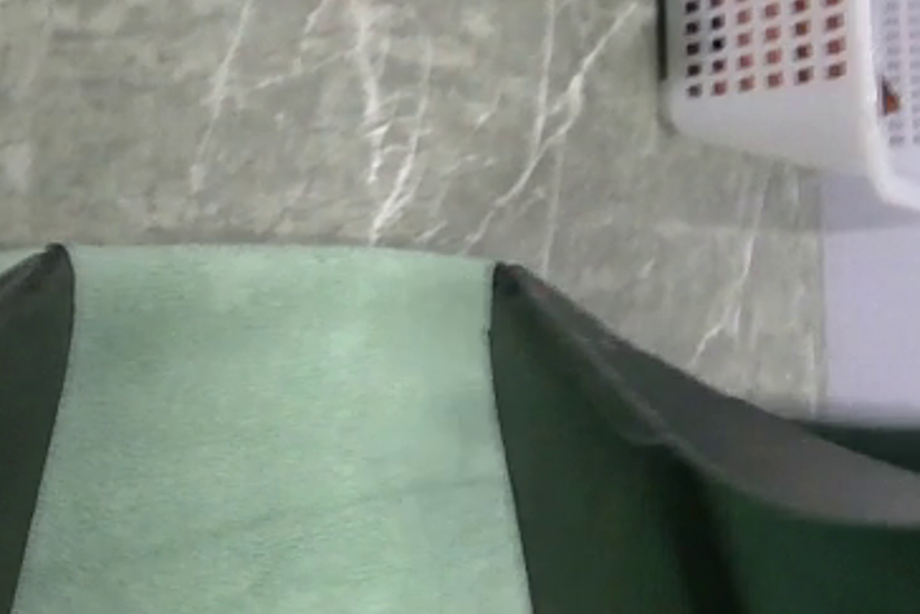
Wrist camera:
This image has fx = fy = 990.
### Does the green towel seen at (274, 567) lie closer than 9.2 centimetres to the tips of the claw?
No.

